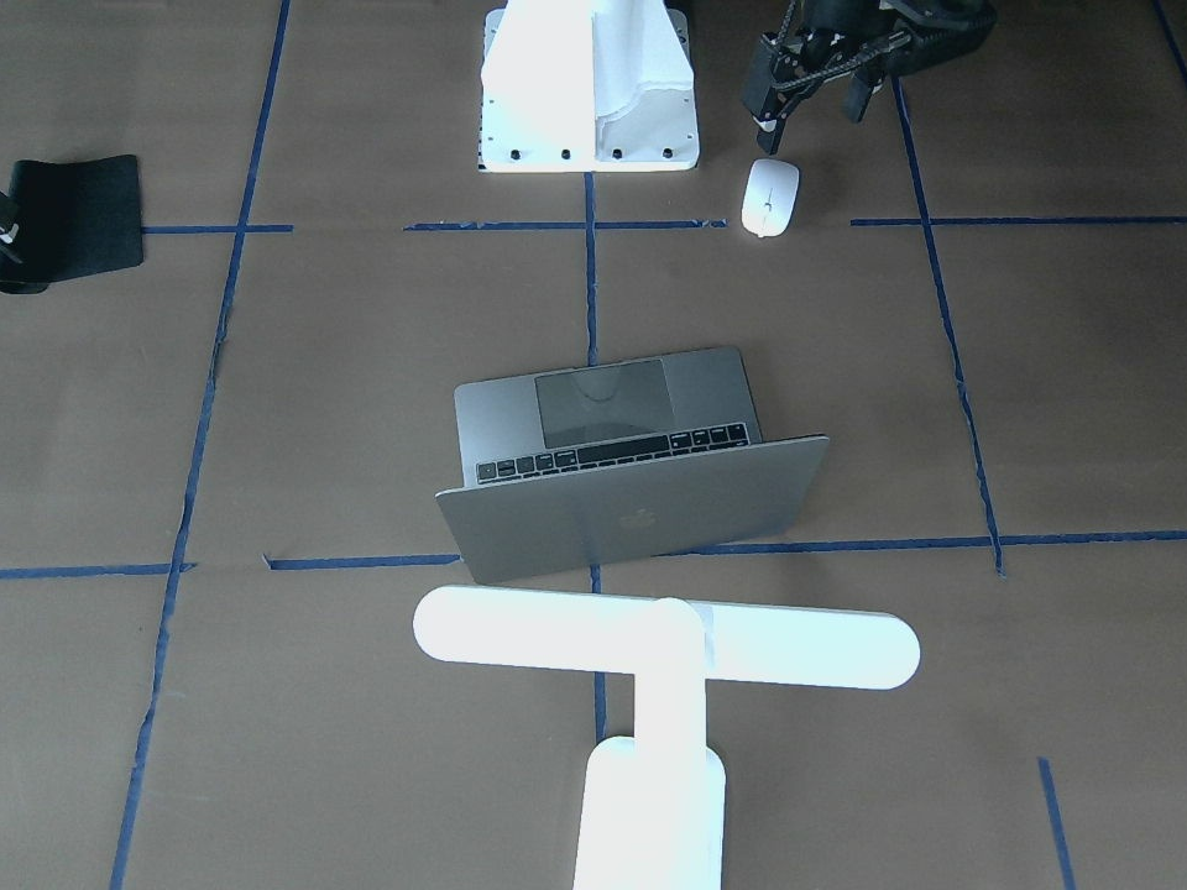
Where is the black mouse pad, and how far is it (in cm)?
(74, 218), 96.8 cm
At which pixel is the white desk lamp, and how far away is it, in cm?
(652, 799), 42.3 cm
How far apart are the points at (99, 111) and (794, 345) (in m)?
0.878
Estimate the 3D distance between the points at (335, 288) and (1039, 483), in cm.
78.7
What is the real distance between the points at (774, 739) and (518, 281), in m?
0.557
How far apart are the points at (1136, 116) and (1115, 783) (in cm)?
84.1
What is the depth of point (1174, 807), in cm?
76.2
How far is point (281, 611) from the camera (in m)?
0.803
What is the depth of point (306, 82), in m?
1.067
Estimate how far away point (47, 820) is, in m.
0.723
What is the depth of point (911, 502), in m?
0.877
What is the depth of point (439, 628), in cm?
46.1
